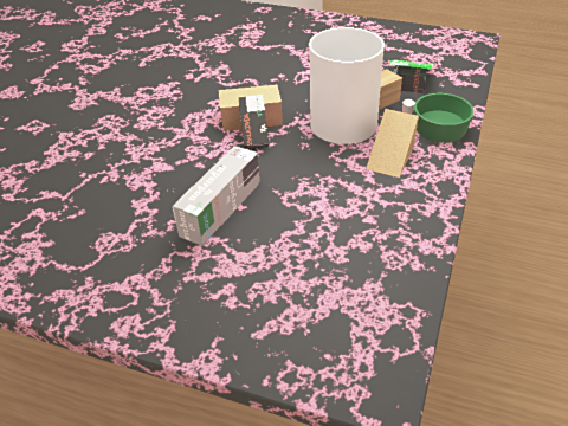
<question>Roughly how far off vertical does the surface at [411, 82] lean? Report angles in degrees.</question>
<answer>1°</answer>
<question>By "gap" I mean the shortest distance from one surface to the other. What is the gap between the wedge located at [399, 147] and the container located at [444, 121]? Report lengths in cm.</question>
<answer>2.6 cm</answer>
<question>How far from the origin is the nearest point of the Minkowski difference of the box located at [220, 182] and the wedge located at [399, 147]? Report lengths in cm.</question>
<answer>17.3 cm</answer>
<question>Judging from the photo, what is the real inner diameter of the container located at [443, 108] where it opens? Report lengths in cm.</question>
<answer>9.3 cm</answer>
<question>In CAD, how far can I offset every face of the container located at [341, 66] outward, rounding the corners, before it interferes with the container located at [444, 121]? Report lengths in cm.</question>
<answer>6.1 cm</answer>
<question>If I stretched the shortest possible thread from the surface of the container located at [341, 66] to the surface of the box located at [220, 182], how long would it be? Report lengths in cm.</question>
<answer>15.4 cm</answer>
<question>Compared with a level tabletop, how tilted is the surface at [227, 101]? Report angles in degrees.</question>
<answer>1°</answer>
